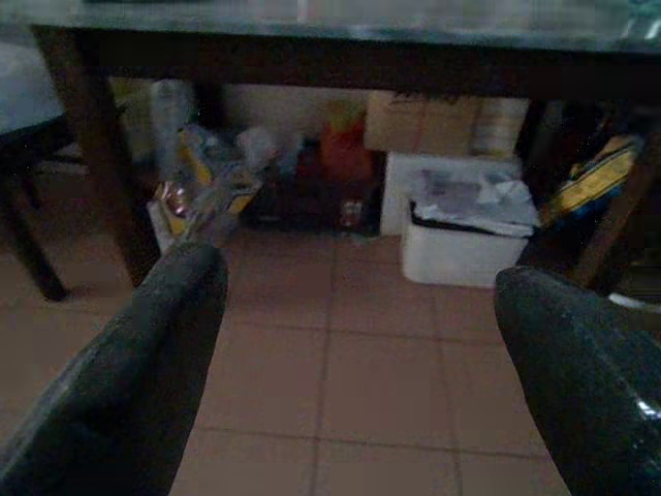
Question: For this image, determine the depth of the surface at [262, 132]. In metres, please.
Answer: 1.212 metres.

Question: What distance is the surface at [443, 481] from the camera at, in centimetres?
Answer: 77.8 centimetres.

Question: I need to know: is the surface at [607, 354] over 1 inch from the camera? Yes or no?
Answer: Yes.

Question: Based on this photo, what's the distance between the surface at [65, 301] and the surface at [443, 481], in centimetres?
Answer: 98.4 centimetres.

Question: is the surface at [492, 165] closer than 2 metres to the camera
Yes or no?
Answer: Yes.

